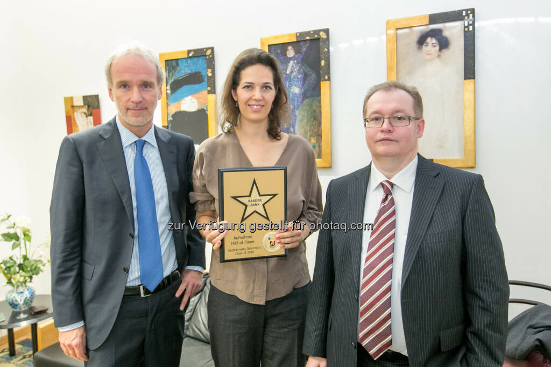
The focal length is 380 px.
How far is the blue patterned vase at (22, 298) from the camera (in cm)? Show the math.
Opposite edges: (5, 297), (35, 297)
Physical size ≈ 24.8 cm
Size in pixels = 35 - 5 = 30 px
Depth = focal length · physical size / size in pixels = 380 · 24.8 / 30 = 314.1 cm
